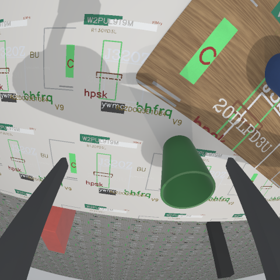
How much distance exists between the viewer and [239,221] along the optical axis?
6.367 feet

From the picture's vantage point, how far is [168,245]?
220.1 centimetres

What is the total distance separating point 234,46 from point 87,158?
0.27 metres

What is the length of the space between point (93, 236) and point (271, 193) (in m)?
2.21

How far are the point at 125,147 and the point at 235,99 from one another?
17.7 cm

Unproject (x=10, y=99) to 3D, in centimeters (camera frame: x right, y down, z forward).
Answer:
(-20.0, -6.3, 24.7)

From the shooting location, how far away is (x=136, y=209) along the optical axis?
375 mm

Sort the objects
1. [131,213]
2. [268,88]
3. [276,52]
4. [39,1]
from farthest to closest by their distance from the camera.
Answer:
[131,213], [268,88], [276,52], [39,1]

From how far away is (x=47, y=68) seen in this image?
0.740 feet

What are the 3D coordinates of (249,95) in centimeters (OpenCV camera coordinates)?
(15.4, -6.3, 23.9)

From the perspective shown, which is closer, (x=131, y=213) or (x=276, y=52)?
(x=276, y=52)

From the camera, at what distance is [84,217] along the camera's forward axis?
1.88 metres

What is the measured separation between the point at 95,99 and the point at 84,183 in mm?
166

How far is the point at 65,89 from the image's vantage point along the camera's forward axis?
0.794 ft

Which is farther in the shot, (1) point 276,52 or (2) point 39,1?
(1) point 276,52

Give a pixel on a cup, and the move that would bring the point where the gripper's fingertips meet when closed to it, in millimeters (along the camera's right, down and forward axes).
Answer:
(185, 185), offset (60, 50, 146)

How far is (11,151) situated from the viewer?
0.30 m

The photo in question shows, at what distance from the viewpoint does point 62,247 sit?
1.27 m
